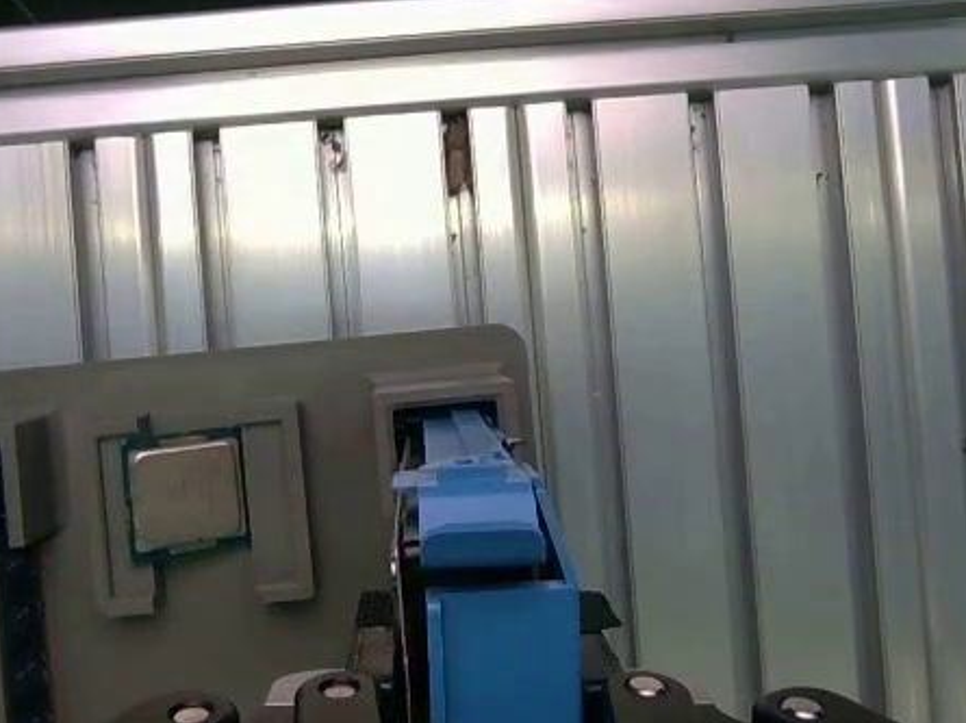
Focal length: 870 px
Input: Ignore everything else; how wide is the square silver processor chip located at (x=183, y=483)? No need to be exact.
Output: roughly 3 cm
